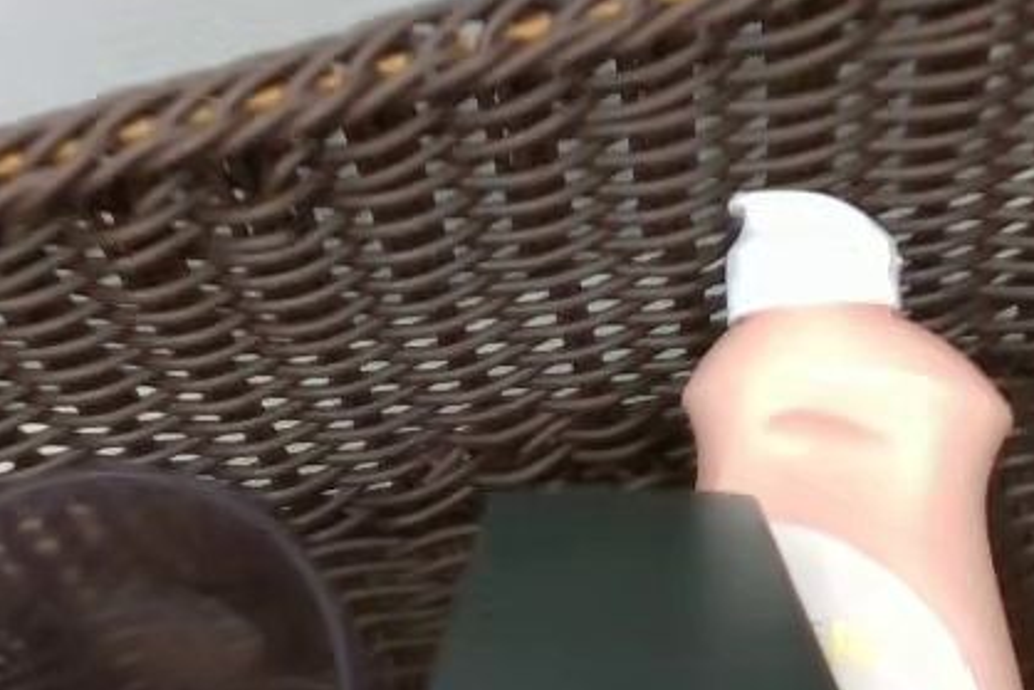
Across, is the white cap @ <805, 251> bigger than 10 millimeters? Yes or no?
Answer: yes
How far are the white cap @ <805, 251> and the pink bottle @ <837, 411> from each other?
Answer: 29 millimeters
